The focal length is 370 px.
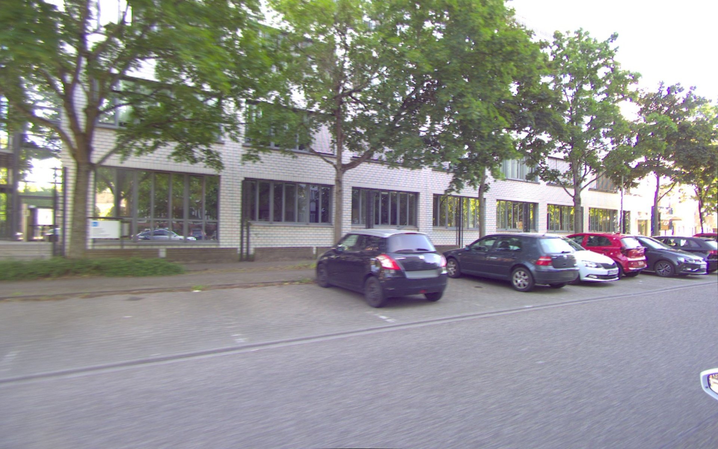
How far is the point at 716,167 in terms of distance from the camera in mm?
24266

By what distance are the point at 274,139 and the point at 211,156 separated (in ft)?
13.9

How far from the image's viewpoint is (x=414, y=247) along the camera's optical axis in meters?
7.36

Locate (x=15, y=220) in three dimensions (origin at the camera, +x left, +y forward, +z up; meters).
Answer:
(13.70, 14.55, 0.25)

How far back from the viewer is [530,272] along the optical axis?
9.38 metres

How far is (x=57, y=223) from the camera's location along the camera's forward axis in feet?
44.6

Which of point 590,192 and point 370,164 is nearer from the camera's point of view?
point 370,164

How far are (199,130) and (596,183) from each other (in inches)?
1313

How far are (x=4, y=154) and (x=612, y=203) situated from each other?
1625 inches

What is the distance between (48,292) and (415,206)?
1781 cm

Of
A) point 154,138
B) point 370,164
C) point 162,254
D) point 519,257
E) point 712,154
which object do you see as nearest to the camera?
point 519,257

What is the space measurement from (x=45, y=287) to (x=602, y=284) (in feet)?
45.1

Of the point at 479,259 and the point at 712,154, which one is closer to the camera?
the point at 479,259

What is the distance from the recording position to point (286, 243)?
1809cm

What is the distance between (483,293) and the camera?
28.7 ft

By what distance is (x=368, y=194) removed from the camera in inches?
670

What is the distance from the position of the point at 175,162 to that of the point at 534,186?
24.0 meters

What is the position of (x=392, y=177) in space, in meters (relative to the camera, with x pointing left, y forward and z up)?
(-1.79, 21.08, 2.75)

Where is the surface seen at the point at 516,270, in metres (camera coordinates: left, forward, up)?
(-4.11, 9.80, -1.11)

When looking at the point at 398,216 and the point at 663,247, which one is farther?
the point at 398,216

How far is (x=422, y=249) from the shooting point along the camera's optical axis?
24.3 feet

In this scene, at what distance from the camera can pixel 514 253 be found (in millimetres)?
9790

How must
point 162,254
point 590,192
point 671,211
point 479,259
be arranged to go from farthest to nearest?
1. point 671,211
2. point 590,192
3. point 162,254
4. point 479,259
